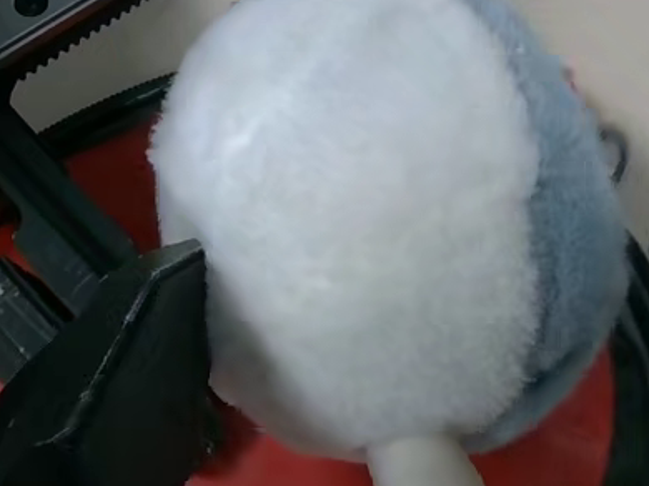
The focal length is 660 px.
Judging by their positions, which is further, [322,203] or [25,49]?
[25,49]

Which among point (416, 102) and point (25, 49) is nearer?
point (416, 102)

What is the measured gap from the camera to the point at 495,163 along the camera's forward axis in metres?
0.080

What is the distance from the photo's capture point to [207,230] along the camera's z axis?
0.308ft

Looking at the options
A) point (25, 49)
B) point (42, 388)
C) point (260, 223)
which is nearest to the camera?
point (42, 388)

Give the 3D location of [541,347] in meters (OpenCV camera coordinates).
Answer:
(0.028, 0.014, 0.086)

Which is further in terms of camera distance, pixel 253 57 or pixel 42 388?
pixel 253 57

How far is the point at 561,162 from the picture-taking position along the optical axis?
8.3 centimetres

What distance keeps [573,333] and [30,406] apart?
0.216ft

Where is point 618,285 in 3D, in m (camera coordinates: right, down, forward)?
(0.043, 0.006, 0.094)

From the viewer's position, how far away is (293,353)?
0.292ft

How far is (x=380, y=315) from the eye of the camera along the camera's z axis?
83mm

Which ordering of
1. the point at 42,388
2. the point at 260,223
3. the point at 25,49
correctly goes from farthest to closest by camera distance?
the point at 25,49
the point at 260,223
the point at 42,388

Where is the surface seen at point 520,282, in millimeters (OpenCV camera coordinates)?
(25, 5, 82)

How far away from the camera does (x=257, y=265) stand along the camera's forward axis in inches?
3.51

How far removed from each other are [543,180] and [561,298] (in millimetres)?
16

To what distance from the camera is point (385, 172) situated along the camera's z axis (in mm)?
81

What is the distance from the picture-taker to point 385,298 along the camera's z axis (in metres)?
0.083

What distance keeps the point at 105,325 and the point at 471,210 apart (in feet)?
0.144

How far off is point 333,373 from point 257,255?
1.8cm

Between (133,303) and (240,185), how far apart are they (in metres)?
0.022

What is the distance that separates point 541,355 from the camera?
86 mm

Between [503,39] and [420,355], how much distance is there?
0.043 metres
